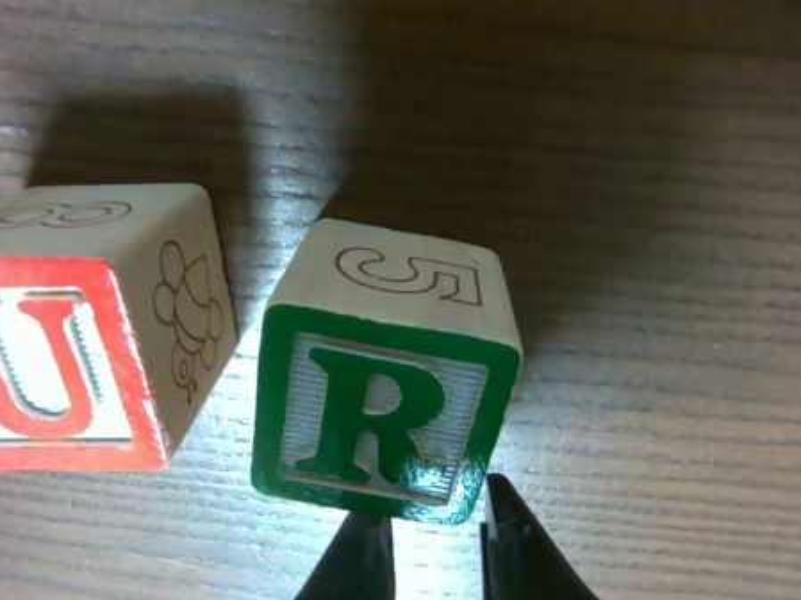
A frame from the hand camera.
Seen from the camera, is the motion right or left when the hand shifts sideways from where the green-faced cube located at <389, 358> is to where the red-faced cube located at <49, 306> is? Left
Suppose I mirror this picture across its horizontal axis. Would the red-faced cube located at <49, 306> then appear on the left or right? Left
